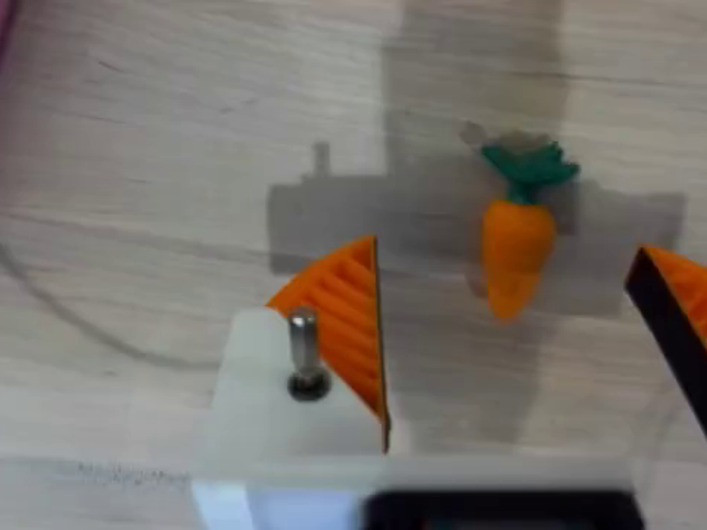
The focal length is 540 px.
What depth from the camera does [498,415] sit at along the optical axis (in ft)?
0.874

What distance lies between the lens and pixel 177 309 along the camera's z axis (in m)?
0.251

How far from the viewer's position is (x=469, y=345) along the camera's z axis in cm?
25.3

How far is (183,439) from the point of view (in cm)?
27.2

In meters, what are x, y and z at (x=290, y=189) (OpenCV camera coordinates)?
(-0.026, -0.032, 0.227)

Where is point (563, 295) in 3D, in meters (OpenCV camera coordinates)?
(0.097, 0.014, 0.243)

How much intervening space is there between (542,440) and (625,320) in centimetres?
7.6

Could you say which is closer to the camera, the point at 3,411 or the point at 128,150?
the point at 128,150

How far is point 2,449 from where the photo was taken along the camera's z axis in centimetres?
27.6

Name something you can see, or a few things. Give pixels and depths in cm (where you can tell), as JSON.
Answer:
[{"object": "vegetable", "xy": [514, 237], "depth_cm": 21.0}, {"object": "screw", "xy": [304, 354]}]

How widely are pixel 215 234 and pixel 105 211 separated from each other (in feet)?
0.154

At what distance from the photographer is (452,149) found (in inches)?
8.65

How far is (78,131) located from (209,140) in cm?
5.2

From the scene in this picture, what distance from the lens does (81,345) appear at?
25.7 centimetres

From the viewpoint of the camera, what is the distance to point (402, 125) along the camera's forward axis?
0.217 metres

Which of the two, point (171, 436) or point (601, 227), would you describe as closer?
point (601, 227)

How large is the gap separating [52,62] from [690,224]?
0.271m
